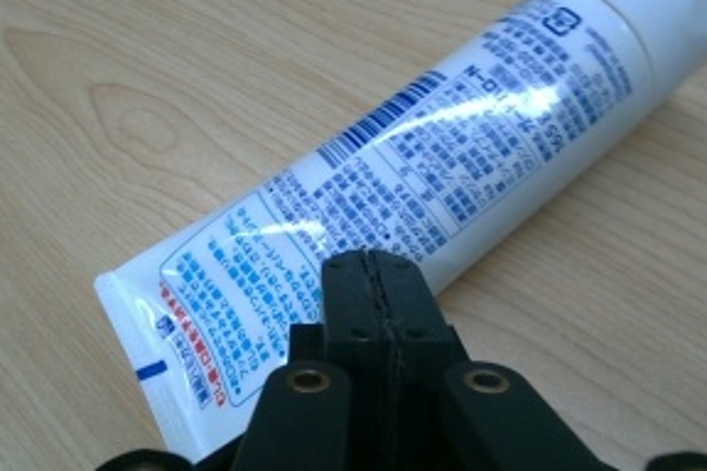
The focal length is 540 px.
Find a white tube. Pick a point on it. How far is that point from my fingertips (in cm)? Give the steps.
Where the fingertips would meet: at (362, 290), depth ≈ 11.2 cm
White tube: at (423, 182), depth ≈ 11.5 cm
Forward = object depth − fingertip depth = 11.5 − 11.2 = 0.3 cm
Right of the fingertips ≈ 1.3 cm
Down from the fingertips ≈ -2.3 cm
Straight-line distance = √(forward² + right² + down²) = √(0.3² + 1.3² + (-2.3)²) = 2.7 cm
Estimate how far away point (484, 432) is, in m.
0.060
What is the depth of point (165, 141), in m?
0.165
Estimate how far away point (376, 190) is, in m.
0.116
